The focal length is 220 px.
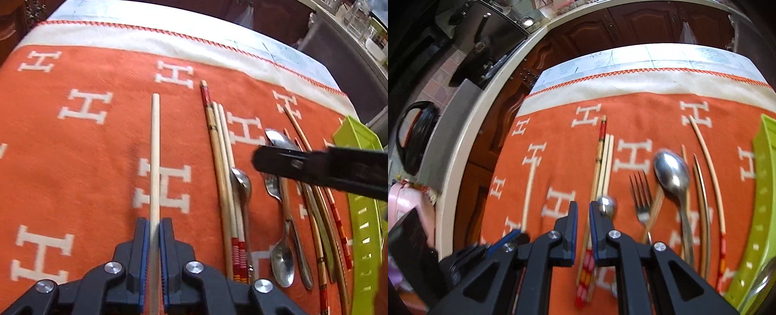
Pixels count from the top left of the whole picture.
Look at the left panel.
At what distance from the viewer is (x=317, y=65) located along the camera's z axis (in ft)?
1.630

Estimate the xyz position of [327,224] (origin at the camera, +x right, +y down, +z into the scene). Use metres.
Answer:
(0.161, 0.075, 0.223)

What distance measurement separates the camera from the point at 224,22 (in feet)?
1.387

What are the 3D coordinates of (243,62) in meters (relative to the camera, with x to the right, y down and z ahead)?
(0.085, -0.153, 0.335)

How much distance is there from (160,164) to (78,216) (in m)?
0.083

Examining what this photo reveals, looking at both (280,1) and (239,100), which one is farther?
(280,1)

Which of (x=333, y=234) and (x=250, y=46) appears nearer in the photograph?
(x=333, y=234)

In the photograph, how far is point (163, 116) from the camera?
223 millimetres

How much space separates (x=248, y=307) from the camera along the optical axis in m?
0.065

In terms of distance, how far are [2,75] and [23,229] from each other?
0.646 feet

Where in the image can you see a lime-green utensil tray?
[365,225]

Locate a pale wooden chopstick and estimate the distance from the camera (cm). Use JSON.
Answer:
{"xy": [154, 153], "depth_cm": 14.6}

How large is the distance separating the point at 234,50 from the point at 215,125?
7.64 inches

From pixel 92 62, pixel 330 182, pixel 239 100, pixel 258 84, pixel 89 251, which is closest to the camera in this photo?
pixel 330 182

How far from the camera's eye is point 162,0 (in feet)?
2.487

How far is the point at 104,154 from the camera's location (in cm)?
18.2

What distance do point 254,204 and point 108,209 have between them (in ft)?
0.435

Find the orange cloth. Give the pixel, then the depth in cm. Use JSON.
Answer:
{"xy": [89, 160], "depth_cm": 17.4}

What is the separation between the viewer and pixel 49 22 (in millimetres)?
258

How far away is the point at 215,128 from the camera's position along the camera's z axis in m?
0.232
